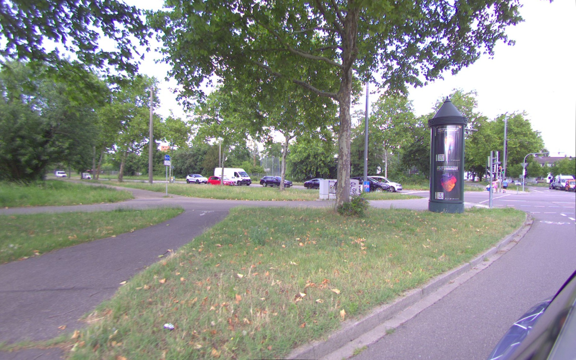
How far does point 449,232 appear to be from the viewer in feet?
25.0

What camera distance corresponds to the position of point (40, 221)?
8180mm

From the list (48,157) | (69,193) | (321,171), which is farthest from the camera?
(321,171)

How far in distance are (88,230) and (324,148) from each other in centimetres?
1910

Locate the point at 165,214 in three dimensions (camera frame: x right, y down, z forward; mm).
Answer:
(-3975, 1218, 9939)

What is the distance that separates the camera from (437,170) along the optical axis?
14.2 m

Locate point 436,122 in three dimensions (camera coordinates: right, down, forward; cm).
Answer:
(725, -248, 1422)

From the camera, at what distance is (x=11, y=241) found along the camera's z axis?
18.3 ft

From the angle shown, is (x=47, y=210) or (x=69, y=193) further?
(x=69, y=193)

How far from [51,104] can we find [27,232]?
14444 mm

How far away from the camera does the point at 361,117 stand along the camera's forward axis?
52503mm

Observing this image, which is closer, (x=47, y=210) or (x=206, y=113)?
(x=47, y=210)

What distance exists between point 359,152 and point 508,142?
2507 cm

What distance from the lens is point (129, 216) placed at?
9.32 m

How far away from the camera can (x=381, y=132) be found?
146 feet

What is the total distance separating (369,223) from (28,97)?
22.8m

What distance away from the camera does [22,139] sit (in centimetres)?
1758

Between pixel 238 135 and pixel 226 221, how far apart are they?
58.8ft

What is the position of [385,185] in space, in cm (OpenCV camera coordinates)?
(953, 80, 2797)

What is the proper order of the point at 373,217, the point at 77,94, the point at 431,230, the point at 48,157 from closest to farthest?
the point at 431,230
the point at 373,217
the point at 77,94
the point at 48,157

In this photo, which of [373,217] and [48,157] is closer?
[373,217]

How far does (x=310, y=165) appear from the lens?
5324 cm

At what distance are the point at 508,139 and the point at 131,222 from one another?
6062cm
